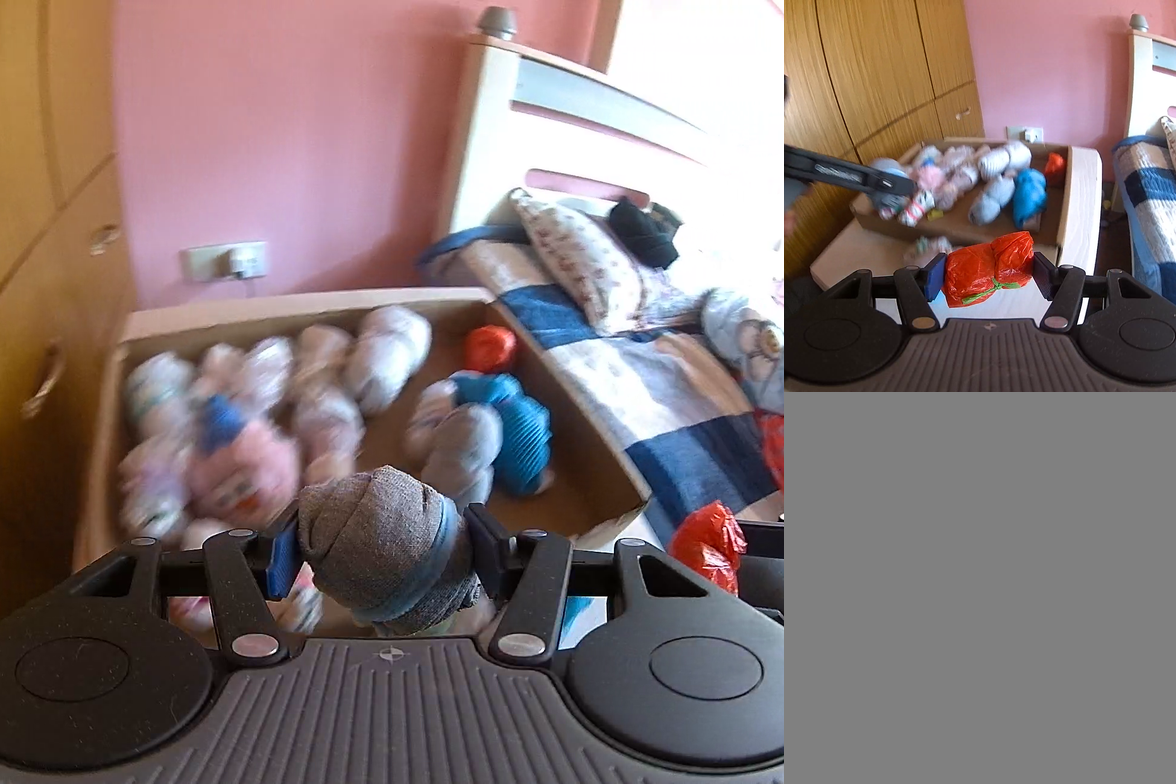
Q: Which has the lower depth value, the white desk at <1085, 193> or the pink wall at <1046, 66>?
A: white desk
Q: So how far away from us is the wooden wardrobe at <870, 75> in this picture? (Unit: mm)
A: 446
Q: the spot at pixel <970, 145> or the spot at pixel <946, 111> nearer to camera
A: spot at pixel <970, 145>
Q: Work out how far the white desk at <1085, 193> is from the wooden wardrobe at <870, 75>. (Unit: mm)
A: 535
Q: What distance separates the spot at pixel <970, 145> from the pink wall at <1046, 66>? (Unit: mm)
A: 610
